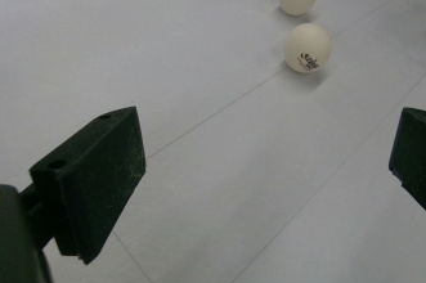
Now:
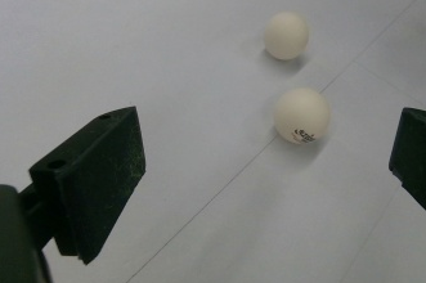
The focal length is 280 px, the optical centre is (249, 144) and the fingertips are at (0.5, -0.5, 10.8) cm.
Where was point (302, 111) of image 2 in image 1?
[307, 40]
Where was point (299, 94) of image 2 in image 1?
[305, 27]
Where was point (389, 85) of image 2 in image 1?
[386, 43]
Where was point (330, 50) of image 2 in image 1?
[335, 14]
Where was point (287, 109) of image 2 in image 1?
[295, 39]
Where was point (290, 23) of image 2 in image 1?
out of view
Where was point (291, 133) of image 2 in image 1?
[297, 57]
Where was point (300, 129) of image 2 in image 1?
[305, 53]
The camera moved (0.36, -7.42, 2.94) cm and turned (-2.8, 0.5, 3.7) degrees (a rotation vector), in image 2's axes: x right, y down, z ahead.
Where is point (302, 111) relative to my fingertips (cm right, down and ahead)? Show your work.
Match in image 1: (307, 40)
Lens distortion: small
Without the rotation = (307, 40) rotated by (2.8, -0.5, -3.7) degrees = (298, 21)
Parallax in y = 21 - 111 = -90 px
Pixels from centre = 21 - 144 = -123 px
Depth = (focal length · move down - pixels from centre · move ahead) / parallax = (280 · (-7.42) - (-123) · 2.94) / (-90) = (-2077.6 - (-361.62)) / (-90) = -1715.98 / (-90) = 19.1 cm
Right of the camera = (x - centre x) · depth / focal length = (302 - 249) · 19.1 / 280 = 3.6 cm
Down from the camera = (y - centre y) · depth / focal length = (111 - 144) · 19.1 / 280 = -2.3 cm
From the fingertips = (right, down, depth) - fingertips = (3.6, -2.3, 19.1) - (0.5, -0.5, 10.8) = (3.1, -1.8, 8.3) cm
Between the fingers? no
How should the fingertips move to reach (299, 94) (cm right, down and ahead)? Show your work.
Match in image 1: (305, 27)
Lens distortion: small
Without the rotation = (305, 27) rotated by (2.8, -0.5, -3.7) degrees = (295, 7)
Parallax in y = 7 - 94 = -87 px
Pixels from centre = 7 - 144 = -137 px
Depth = (focal length · move down - pixels from centre · move ahead) / parallax = (280 · (-7.42) - (-137) · 2.94) / (-87) = (-2077.6 - (-402.78)) / (-87) = -1674.82 / (-87) = 19.3 cm
Right of the camera = (x - centre x) · depth / focal length = (299 - 249) · 19.3 / 280 = 3.4 cm
Down from the camera = (y - centre y) · depth / focal length = (94 - 144) · 19.3 / 280 = -3.4 cm
From the fingertips = (right, down, depth) - fingertips = (3.4, -3.4, 19.3) - (0.5, -0.5, 10.8) = (2.9, -2.9, 8.5) cm
Between the fingers? no
